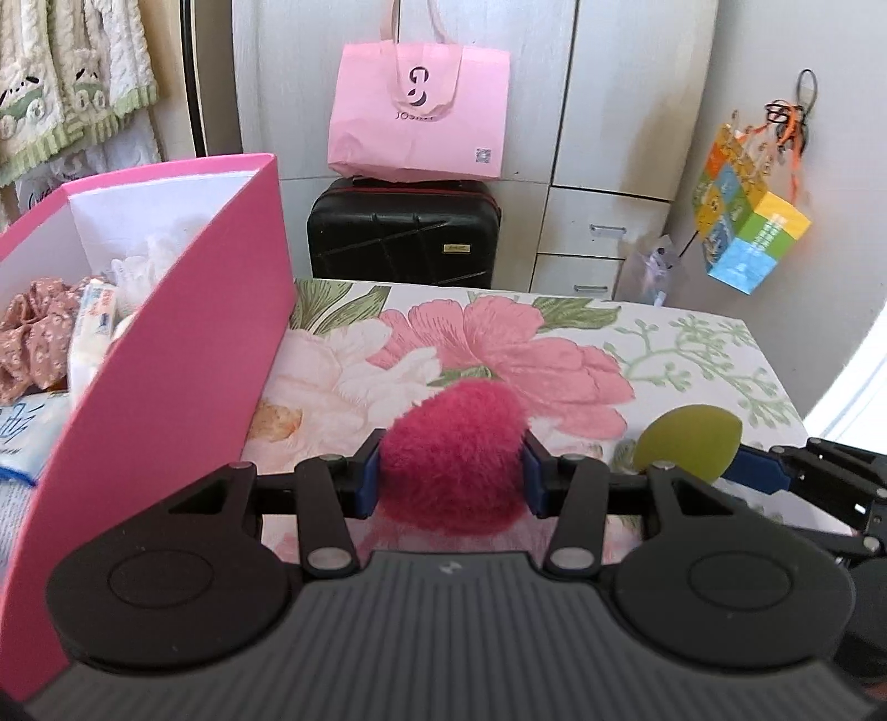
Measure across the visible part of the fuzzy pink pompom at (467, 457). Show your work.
Actual span ≈ 4.4 cm
Edge pixels: (380, 457), (520, 457)
Span in pixels = 520 − 380 = 140 px
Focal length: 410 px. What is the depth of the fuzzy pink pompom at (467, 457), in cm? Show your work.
Distance from the camera = focal length × actual span / span in pixels = 410 × 4.4 / 140 = 12.9 cm
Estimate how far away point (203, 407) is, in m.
0.149
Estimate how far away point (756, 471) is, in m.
0.141
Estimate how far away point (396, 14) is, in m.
0.606
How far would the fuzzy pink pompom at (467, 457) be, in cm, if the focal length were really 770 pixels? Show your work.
Distance from the camera = focal length × actual span / span in pixels = 770 × 4.4 / 140 = 24.2 cm
